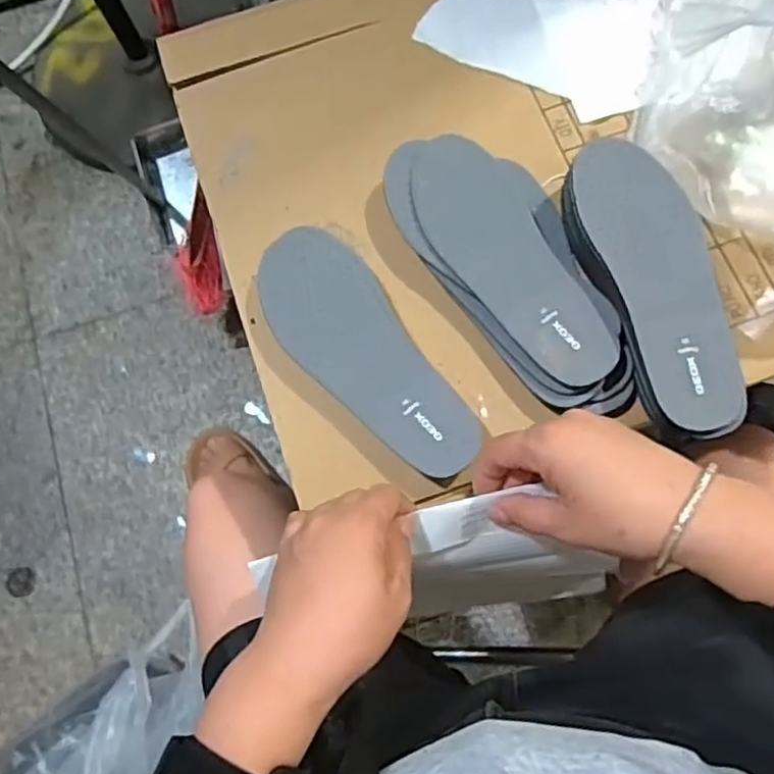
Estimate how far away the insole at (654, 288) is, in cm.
42.6
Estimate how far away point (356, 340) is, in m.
0.450
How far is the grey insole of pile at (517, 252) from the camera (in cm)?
45.4
